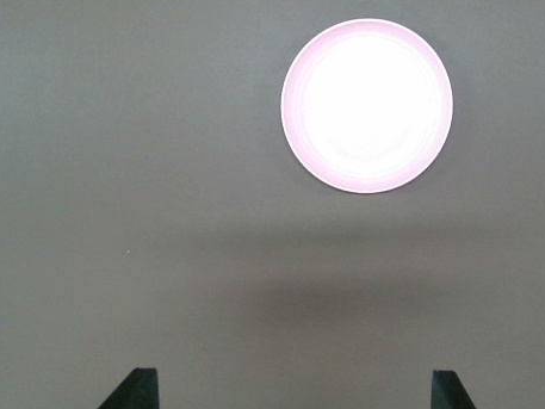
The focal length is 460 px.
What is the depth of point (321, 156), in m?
0.56
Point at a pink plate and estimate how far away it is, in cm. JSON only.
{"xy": [367, 90], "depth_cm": 54.4}
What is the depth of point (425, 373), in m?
0.60
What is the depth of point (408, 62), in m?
0.54
